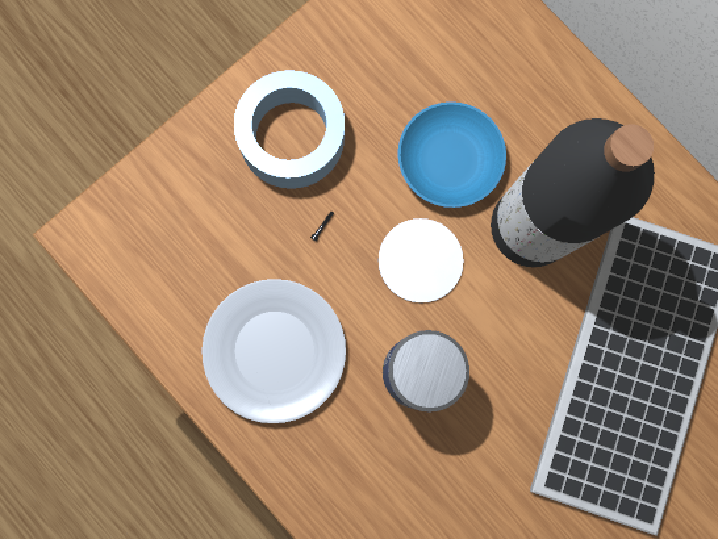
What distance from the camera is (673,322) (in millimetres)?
895

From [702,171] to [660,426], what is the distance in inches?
10.78

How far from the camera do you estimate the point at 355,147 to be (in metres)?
0.93

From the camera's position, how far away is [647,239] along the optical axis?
2.968 ft

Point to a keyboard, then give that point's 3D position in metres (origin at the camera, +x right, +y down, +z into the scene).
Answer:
(635, 374), at (0.279, 0.106, 0.886)

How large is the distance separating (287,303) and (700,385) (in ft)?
1.40

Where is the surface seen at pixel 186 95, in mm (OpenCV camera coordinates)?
(-373, -375, 1862)

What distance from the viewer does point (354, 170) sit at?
924 millimetres

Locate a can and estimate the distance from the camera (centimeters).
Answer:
(426, 371), 78.8 centimeters

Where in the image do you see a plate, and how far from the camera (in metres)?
[274,351], 0.892 metres

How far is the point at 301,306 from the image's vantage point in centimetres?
89.3

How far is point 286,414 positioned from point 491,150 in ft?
1.14

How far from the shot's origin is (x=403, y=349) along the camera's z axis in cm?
79.0

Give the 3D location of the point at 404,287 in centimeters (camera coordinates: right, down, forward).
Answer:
(4.7, 1.8, 90.4)

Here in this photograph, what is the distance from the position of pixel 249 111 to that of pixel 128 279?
0.22m

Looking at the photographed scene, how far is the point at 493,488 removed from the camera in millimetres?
884

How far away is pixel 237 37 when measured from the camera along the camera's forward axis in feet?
6.17
